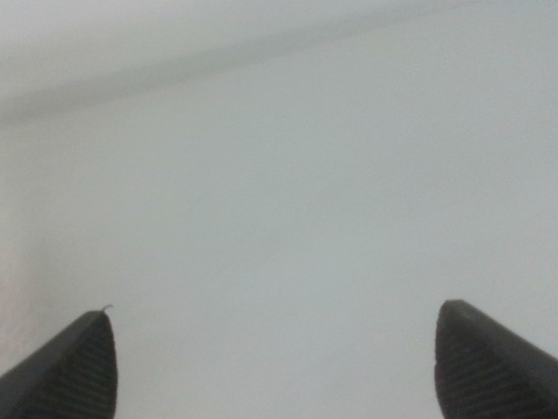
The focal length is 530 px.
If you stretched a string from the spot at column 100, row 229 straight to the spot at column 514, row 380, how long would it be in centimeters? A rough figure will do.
roughly 37 cm
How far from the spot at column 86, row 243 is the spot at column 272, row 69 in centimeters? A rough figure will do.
Roughly 22 cm in a straight line.
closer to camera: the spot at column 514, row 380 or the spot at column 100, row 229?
That would be the spot at column 514, row 380.
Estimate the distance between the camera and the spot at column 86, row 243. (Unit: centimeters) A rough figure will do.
Around 41 cm.
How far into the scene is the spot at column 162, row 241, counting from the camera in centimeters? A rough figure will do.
It's about 42 cm away.
